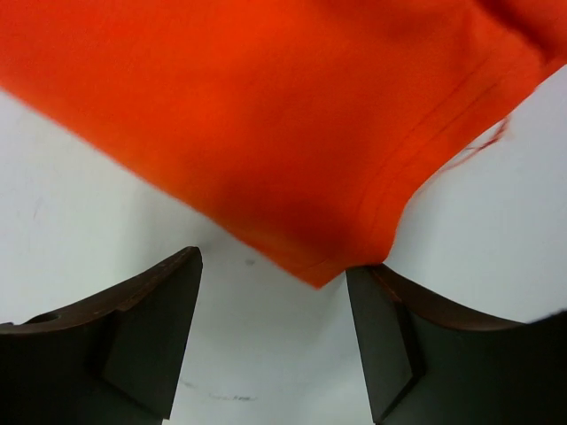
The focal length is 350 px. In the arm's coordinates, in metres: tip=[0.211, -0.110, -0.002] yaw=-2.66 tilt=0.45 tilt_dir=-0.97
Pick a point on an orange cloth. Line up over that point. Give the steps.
Orange cloth: pixel (296, 119)
Going straight down, the gripper lands at: (268, 254)
Error right in the picture: about 0.011 m
Error up in the picture: about 0.058 m
Picture right, in the arm's axes = (cos(yaw), sin(yaw)) = (cos(-2.66), sin(-2.66)) = (-0.886, -0.463)
Picture up, in the arm's axes = (-sin(yaw), cos(yaw)) = (0.463, -0.886)
Move = error right * picture right + error up * picture up = 0.011 * (-0.886, -0.463) + 0.058 * (0.463, -0.886) = (0.017, -0.056) m
Goal = tip + move = (0.211, -0.110) + (0.017, -0.056) = (0.228, -0.166) m
Length of the move = sqrt(0.017^2 + (-0.056)^2) = 0.059 m
Lined up to begin with (within 0.02 m)? 0.059 >= 0.02, so no
